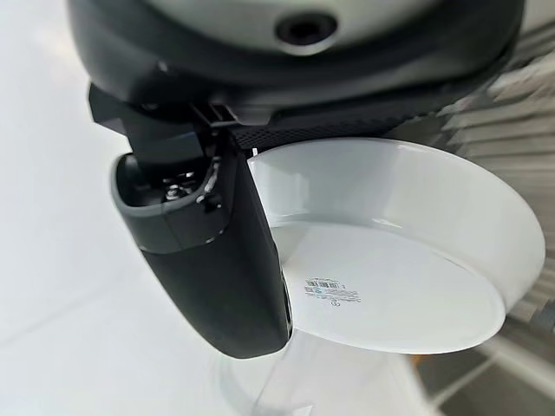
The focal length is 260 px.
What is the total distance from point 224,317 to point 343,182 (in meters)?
0.066

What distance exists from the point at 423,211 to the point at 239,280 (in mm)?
72

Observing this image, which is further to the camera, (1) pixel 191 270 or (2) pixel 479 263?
(2) pixel 479 263

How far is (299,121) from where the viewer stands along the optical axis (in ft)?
0.207

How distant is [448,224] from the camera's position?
0.096m

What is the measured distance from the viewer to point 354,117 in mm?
64

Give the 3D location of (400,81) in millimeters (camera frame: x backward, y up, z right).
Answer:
(-50, 26, 24)

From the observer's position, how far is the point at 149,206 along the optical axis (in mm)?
53

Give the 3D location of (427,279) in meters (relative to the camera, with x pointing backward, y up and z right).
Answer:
(-0.110, -0.027, 0.064)

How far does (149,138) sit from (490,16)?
64 mm

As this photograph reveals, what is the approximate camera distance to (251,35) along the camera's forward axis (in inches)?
1.59

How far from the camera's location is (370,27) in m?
0.040

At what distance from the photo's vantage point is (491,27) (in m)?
0.044

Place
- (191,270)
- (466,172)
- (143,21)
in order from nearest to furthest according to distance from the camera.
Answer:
(143,21), (191,270), (466,172)

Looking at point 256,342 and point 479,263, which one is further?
point 479,263

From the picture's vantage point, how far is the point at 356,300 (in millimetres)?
140

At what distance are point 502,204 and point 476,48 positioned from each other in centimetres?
7.6

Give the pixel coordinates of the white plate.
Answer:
(408, 269)
